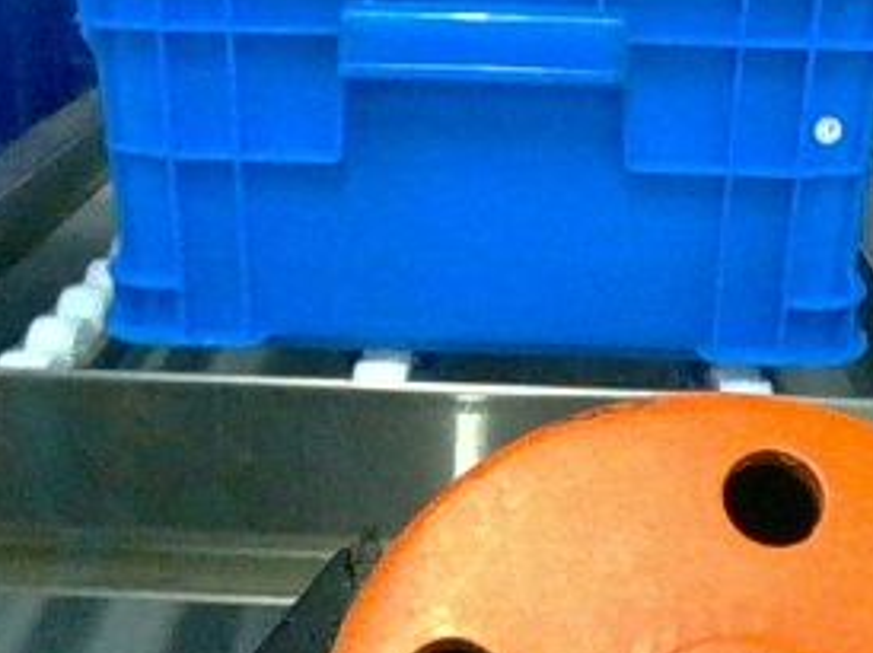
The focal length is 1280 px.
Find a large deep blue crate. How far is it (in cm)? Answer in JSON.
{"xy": [495, 109], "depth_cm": 47.7}
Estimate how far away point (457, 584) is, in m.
0.069
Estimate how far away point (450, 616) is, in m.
0.068
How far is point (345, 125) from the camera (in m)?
0.482
